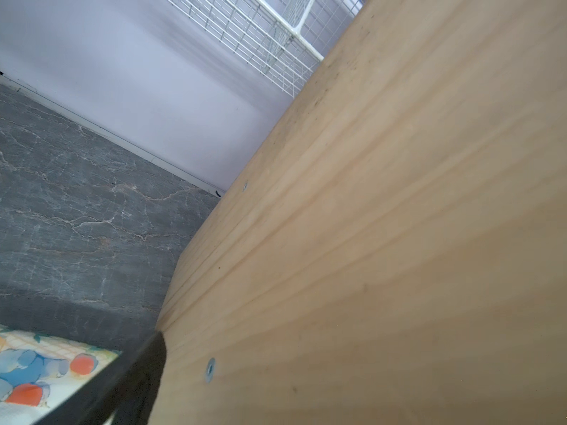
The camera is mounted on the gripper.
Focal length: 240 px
1. What's the camera's distance to point (73, 27)?
(A) 0.630 m
(B) 0.141 m
(C) 1.333 m
(D) 0.298 m
(D) 0.298 m
2. What's the z-distance of point (150, 280) from the camera?
(A) 0.151 m
(B) 0.072 m
(C) 0.315 m
(D) 0.657 m
(C) 0.315 m
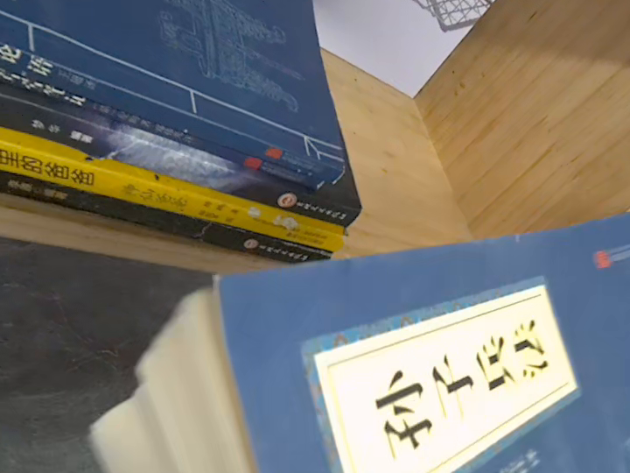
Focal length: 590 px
3. What's the camera's distance to point (572, 71)?
(A) 0.392 m
(B) 0.200 m
(A) 0.392 m
4. What's the z-distance of point (392, 106) from the camera?
(A) 0.301 m
(B) 0.483 m
(C) 0.188 m
(B) 0.483 m
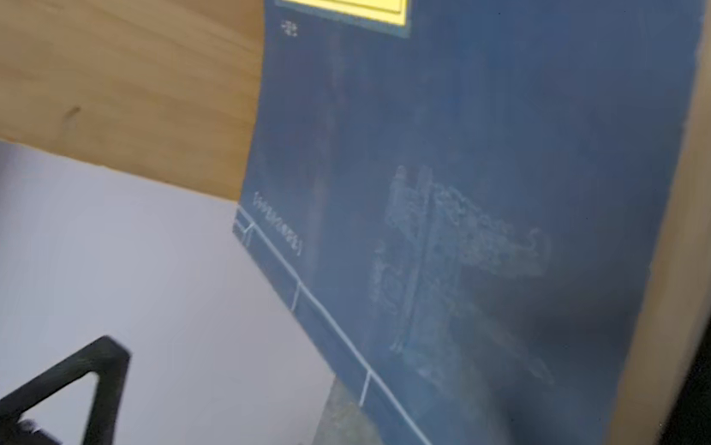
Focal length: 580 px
5. What's the camera's distance to point (526, 178)?
(A) 0.151 m
(B) 0.097 m
(B) 0.097 m
6. What's the z-distance of point (359, 111) from the camera?
(A) 0.155 m
(B) 0.241 m
(A) 0.155 m
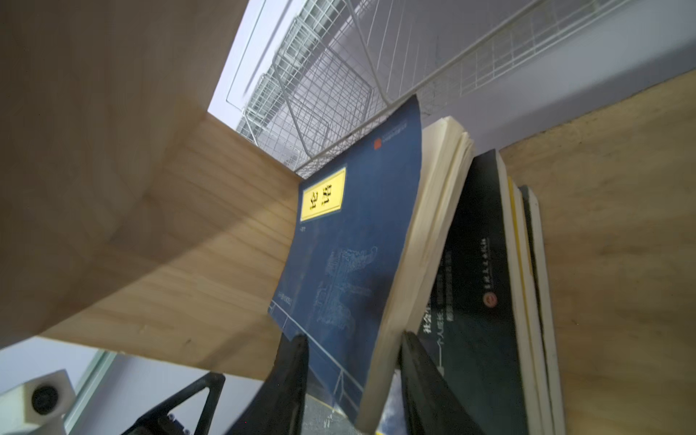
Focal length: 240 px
7. What's the camera's distance to point (351, 193)?
(A) 0.091 m
(B) 0.162 m
(C) 0.051 m
(B) 0.162 m
8. What's the z-distance of point (70, 236) from the camera?
(A) 0.085 m
(B) 0.198 m
(C) 0.130 m
(D) 0.055 m
(C) 0.130 m
